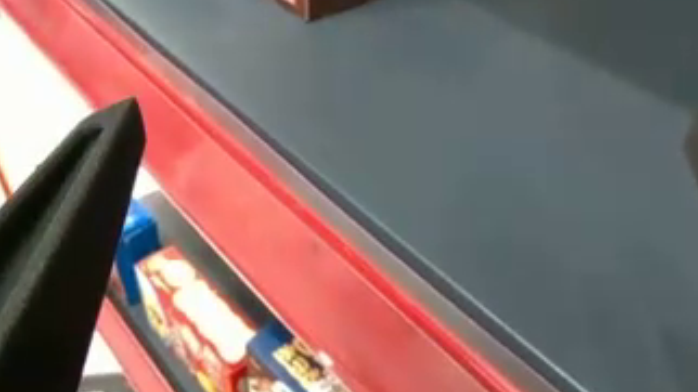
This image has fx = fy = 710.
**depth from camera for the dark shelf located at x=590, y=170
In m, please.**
It's roughly 0.263 m from the lens.

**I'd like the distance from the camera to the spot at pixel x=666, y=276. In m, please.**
About 0.228 m.

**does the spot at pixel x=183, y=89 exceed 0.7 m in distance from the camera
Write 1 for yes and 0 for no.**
0

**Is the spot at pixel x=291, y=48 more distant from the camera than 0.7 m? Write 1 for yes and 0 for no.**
0

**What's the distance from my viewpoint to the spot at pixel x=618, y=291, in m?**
Maybe 0.223 m.

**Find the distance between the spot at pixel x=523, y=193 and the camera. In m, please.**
Close to 0.253 m.

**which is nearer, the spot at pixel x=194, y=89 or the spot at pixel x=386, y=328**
The closer one is the spot at pixel x=386, y=328.

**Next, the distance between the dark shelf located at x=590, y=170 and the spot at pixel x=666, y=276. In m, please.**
Around 0.051 m.

